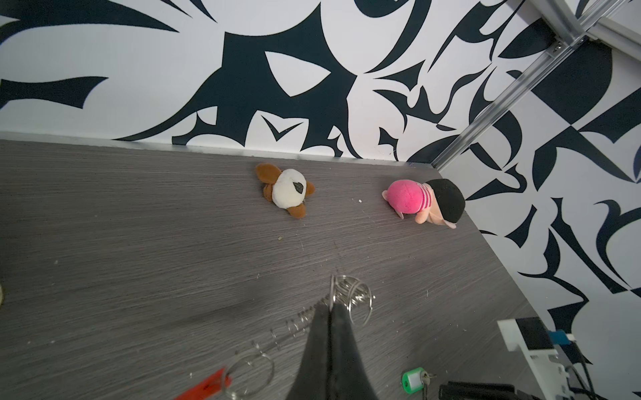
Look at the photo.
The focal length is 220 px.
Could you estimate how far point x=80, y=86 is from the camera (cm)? Roughly 29.2 cm.
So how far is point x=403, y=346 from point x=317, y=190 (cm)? Approximately 29.0 cm.
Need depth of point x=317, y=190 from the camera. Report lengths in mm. That's 460 mm.
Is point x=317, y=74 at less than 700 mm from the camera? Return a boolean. true
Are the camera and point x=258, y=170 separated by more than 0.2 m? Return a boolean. true
